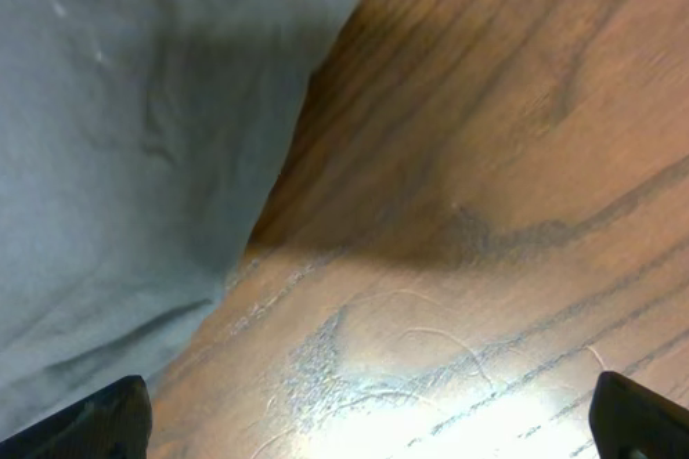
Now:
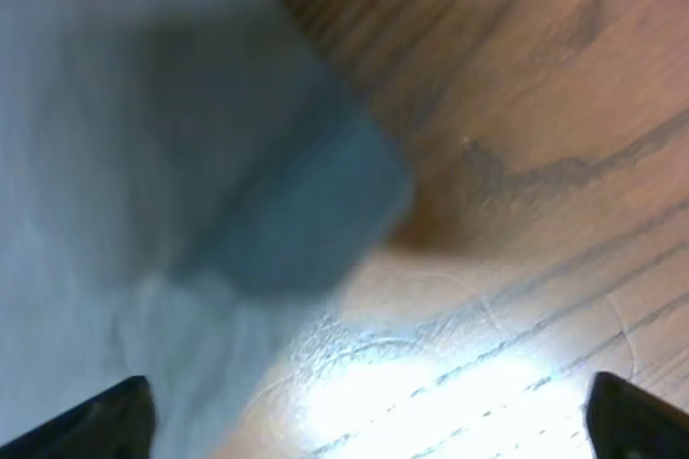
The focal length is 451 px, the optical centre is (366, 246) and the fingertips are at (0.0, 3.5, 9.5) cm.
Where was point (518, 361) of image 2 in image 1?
[508, 410]
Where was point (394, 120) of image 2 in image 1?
[387, 190]
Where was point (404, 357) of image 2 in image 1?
[401, 408]
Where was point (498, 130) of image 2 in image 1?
[483, 197]
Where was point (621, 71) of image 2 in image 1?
[592, 144]
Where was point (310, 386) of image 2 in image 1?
[311, 437]
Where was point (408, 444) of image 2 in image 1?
out of view
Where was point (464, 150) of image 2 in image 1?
[452, 214]
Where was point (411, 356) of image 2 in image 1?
[407, 406]
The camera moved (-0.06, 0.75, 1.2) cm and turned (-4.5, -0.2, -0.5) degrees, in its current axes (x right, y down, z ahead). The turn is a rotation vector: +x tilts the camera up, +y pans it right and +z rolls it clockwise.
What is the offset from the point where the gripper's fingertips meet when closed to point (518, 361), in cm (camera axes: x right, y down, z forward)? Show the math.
Same point in image 1: (508, 410)
Lens distortion: small
With the camera's turn undone = (508, 410) rotated by (4.5, 0.2, 0.5) degrees = (505, 372)
Parallax in x = 505 - 518 = -13 px
Pixels from centre = 505 - 366 = 139 px
Depth = (focal length * move right - pixels from centre * move ahead) / parallax = (451 * (-0.06) - 139 * 1.2) / (-13) = (-27.06 - 166.8) / (-13) = -193.86 / (-13) = 14.9 cm
Right of the camera = (x - centre x) * depth / focal length = (518 - 366) * 14.9 / 451 = 5.0 cm
Down from the camera = (y - centre y) * depth / focal length = (361 - 246) * 14.9 / 451 = 3.8 cm
From the fingertips = (right, down, depth) - fingertips = (5.0, 3.8, 14.9) - (0.0, 3.5, 9.5) = (5.0, 0.3, 5.4) cm
Would the fingertips close on that exact spot? no
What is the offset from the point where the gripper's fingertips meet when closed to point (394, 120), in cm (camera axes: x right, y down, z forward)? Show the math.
Same point in image 1: (387, 190)
Lens distortion: small
With the camera's turn undone = (387, 190) rotated by (4.5, 0.2, 0.5) degrees = (390, 154)
Parallax in y = 154 - 120 = 34 px
Pixels from centre = 154 - 246 = -92 px
Depth = (focal length * move down - pixels from centre * move ahead) / parallax = (451 * 0.75 - (-92) * 1.2) / 34 = (338.25 - (-110.4)) / 34 = 448.65 / 34 = 13.2 cm
Right of the camera = (x - centre x) * depth / focal length = (394 - 366) * 13.2 / 451 = 0.8 cm
Down from the camera = (y - centre y) * depth / focal length = (120 - 246) * 13.2 / 451 = -3.7 cm
From the fingertips = (right, down, depth) - fingertips = (0.8, -3.7, 13.2) - (0.0, 3.5, 9.5) = (0.8, -7.2, 3.7) cm
Would the fingertips close on that exact spot? no
